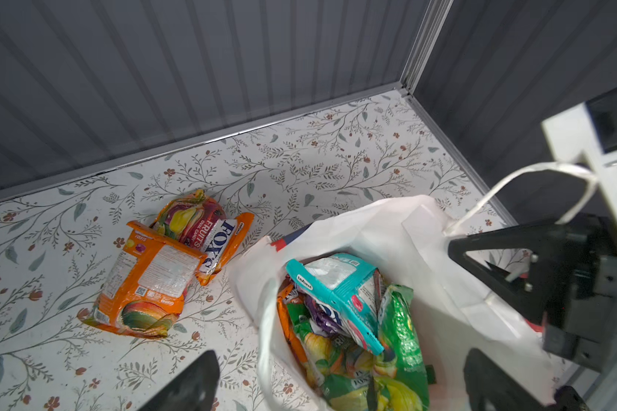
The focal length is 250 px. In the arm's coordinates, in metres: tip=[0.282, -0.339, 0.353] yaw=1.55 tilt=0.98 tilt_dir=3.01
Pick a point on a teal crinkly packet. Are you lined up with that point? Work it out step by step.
Teal crinkly packet: at (342, 296)
Going straight down, the gripper lands at: (304, 368)
Error right in the image ~ 0.029 m
Error up in the image ~ 0.061 m
Image right, in the arm's axes = (cos(yaw), sin(yaw)) = (cos(1.55), sin(1.55)) = (0.021, 1.000)
Image up, in the arm's axes = (-sin(yaw), cos(yaw)) = (-1.000, 0.021)
Move = error right * image right + error up * image up = 0.029 * (0.021, 1.000) + 0.061 * (-1.000, 0.021) = (-0.060, 0.030) m
Goal = tip + move = (0.282, -0.339) + (-0.060, 0.030) = (0.222, -0.309) m
Length of the move = sqrt((-0.060)**2 + 0.030**2) = 0.067 m
Lined up (within 0.02 m)? 0.067 >= 0.02, so no
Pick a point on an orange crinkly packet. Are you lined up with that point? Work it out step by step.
Orange crinkly packet: at (150, 284)
Going straight down, the gripper lands at: (304, 368)
Error right in the image ~ -0.226 m
Error up in the image ~ 0.102 m
Image right, in the arm's axes = (cos(yaw), sin(yaw)) = (cos(1.55), sin(1.55)) = (0.021, 1.000)
Image up, in the arm's axes = (-sin(yaw), cos(yaw)) = (-1.000, 0.021)
Move = error right * image right + error up * image up = -0.226 * (0.021, 1.000) + 0.102 * (-1.000, 0.021) = (-0.107, -0.224) m
Goal = tip + move = (0.282, -0.339) + (-0.107, -0.224) = (0.175, -0.563) m
Length of the move = sqrt((-0.107)**2 + (-0.224)**2) = 0.248 m
Lined up (within 0.02 m)? 0.248 >= 0.02, so no
